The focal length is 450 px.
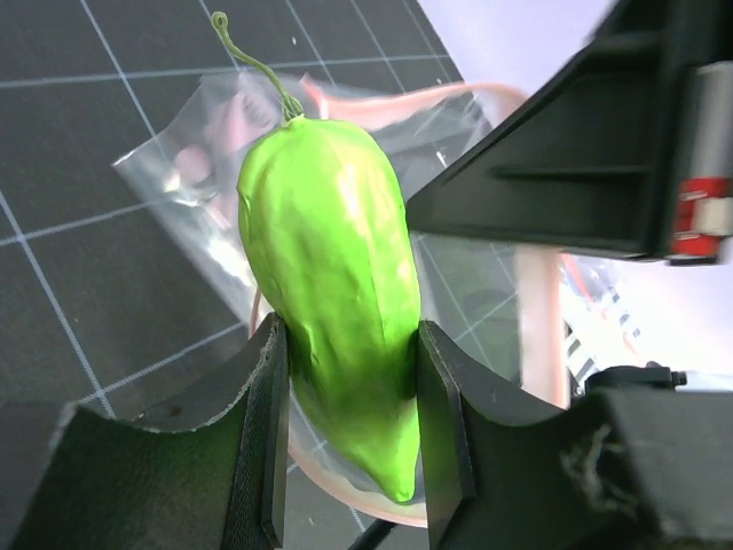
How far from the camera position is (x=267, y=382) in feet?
0.34

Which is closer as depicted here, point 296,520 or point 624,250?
point 624,250

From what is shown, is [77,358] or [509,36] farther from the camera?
[509,36]

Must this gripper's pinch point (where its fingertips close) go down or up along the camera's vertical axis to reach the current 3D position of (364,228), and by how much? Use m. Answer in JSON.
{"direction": "up", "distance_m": 0.031}

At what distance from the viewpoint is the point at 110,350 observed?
0.28m

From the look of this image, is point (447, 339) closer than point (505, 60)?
Yes

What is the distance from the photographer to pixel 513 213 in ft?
0.50

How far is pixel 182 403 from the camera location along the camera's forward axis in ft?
0.27

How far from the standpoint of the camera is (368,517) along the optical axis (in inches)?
13.27

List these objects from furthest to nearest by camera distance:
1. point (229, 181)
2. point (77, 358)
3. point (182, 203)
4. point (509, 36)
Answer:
point (509, 36) → point (229, 181) → point (182, 203) → point (77, 358)

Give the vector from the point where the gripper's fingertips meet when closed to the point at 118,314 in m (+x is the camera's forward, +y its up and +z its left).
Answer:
(0.141, -0.006, 0.159)

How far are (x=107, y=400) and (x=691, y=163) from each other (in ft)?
1.00

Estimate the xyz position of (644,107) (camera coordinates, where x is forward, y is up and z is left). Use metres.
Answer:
(0.133, 0.051, -0.083)

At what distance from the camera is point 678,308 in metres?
0.61

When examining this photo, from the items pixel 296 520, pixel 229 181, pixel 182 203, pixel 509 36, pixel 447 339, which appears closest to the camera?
pixel 447 339

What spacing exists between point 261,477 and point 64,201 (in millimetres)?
284

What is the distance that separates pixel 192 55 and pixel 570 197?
0.37 m

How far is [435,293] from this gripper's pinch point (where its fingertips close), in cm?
31.8

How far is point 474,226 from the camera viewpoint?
158 mm

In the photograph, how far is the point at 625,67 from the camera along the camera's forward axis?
13.4 cm

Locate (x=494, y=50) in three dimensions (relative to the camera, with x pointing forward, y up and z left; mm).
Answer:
(646, 328, -183)

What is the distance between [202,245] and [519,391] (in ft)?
0.97

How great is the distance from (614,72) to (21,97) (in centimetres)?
35.8

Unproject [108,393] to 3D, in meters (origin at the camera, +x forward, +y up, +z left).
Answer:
(0.272, -0.071, 0.158)

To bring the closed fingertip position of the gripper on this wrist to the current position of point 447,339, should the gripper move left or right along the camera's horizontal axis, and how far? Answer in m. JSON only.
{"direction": "right", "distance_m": 0.025}

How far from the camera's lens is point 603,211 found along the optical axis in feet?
0.45

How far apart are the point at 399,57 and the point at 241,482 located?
1.913 feet
